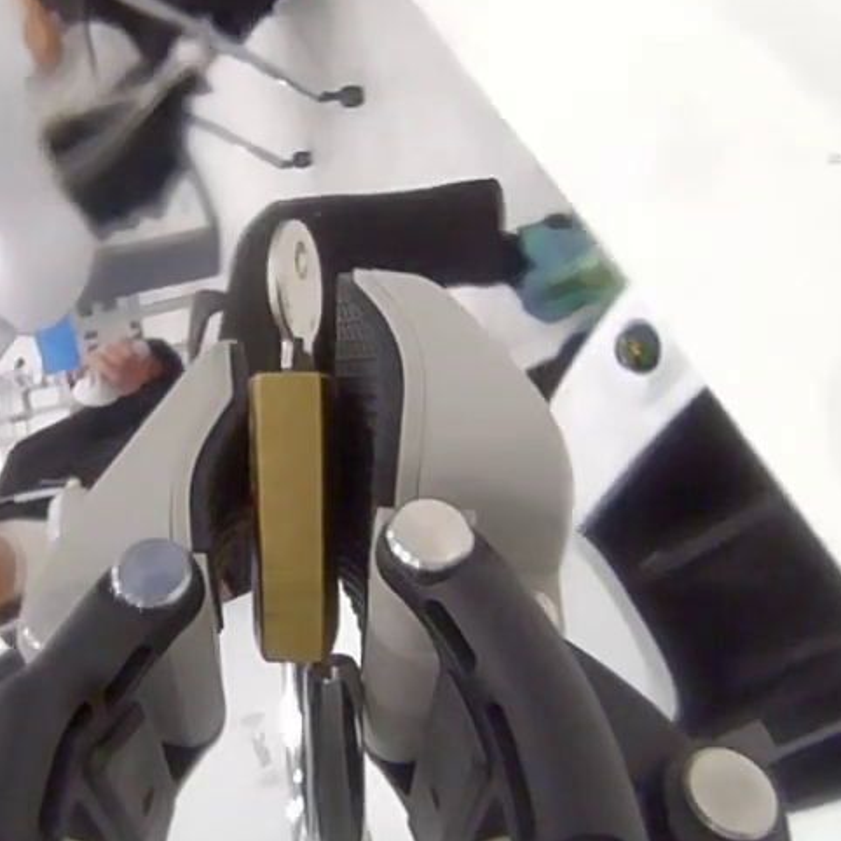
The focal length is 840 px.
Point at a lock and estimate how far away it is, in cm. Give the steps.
Pixel: (288, 522)
Edges: (287, 370), (296, 663)
Size in pixels = √((296 − 287)² + (663 − 370)²) = 293 px
Actual size ≈ 3.4 cm
Distance from the camera = focal length × actual size ÷ size in pixels = 840 × 3.4 ÷ 293 = 9.7 cm
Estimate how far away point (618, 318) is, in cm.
77.4
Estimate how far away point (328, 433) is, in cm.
9.9
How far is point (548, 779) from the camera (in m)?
0.063
